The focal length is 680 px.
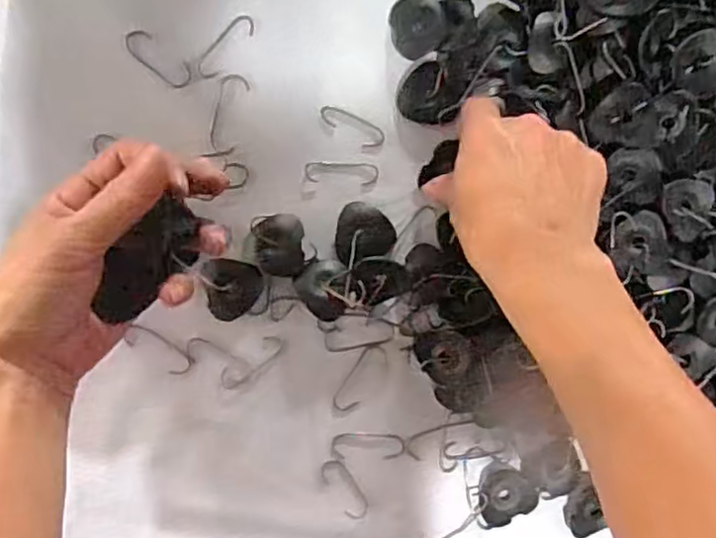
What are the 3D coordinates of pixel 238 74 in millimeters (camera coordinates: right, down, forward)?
(-68, -111, 390)

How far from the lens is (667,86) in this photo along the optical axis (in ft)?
1.243

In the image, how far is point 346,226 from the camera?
39.9 cm

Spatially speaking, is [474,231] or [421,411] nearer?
[474,231]

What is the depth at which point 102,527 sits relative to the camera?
39.4 centimetres

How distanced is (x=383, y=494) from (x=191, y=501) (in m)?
0.115

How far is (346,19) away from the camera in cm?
39.5

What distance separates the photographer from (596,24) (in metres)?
0.381

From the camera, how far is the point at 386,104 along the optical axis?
1.308 ft

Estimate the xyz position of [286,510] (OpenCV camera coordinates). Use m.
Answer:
(-0.043, 0.146, 0.412)

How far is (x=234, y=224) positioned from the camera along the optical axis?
39.2cm

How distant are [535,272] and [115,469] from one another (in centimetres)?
26.5

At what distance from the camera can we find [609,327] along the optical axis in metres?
0.279

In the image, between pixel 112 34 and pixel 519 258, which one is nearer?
pixel 519 258

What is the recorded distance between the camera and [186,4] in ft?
1.256

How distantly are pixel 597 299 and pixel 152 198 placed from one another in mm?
192

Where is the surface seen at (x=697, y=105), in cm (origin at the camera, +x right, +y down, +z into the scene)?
(18.9, -9.1, 37.9)

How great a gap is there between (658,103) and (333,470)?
11.16 inches

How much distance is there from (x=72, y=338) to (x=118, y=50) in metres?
0.173

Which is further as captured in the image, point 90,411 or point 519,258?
point 90,411

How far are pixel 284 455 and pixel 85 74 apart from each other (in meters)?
0.247
